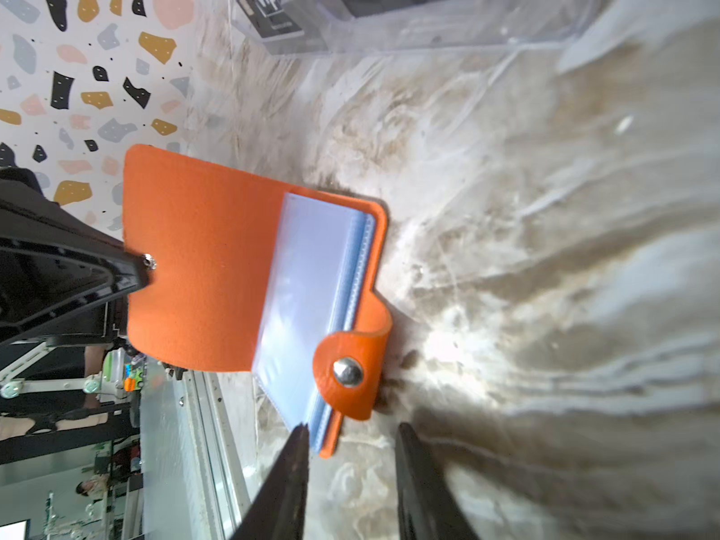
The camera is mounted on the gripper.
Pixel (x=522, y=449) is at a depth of 7.2cm.
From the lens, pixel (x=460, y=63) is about 9.0cm away.
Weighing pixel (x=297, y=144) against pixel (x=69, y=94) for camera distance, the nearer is pixel (x=297, y=144).
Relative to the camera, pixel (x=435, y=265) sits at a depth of 9.4cm.
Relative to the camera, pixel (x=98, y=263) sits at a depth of 13.6cm.
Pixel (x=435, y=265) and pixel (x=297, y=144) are 11.8cm apart.
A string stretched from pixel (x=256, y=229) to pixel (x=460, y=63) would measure 10.8cm.
